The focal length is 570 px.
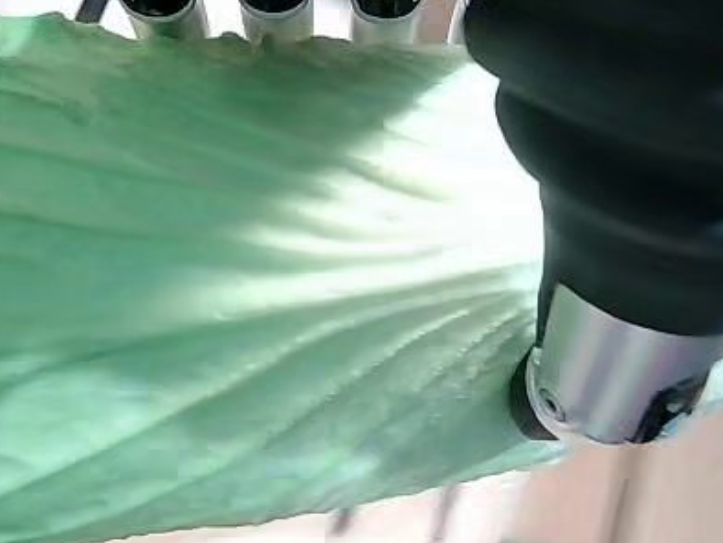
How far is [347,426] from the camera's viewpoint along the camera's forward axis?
0.112 metres

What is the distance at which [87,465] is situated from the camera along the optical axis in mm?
98

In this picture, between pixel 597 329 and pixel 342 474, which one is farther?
pixel 342 474

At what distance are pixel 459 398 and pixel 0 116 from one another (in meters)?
0.104

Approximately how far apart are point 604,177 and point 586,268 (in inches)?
0.51

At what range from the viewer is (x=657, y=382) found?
2.78 inches

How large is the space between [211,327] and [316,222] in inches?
1.14

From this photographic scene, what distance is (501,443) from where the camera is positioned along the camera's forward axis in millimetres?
122

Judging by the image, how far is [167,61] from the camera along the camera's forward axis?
12.1 cm

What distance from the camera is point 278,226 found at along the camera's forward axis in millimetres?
113

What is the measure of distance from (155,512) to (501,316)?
2.94 inches

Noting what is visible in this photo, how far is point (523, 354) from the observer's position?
0.393ft

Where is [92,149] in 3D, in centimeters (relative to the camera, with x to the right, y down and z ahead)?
(-5.2, -2.3, 10.9)

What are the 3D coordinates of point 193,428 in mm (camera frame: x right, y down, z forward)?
(-30, 28, 104)

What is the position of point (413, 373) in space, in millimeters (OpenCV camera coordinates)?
(10, 20, 114)

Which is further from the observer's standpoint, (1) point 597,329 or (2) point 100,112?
(2) point 100,112

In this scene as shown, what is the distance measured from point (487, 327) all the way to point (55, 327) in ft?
0.265

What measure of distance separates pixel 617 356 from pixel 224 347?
6.6cm

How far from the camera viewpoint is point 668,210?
0.167 ft

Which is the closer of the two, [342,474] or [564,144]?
[564,144]

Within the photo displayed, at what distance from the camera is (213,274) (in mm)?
107
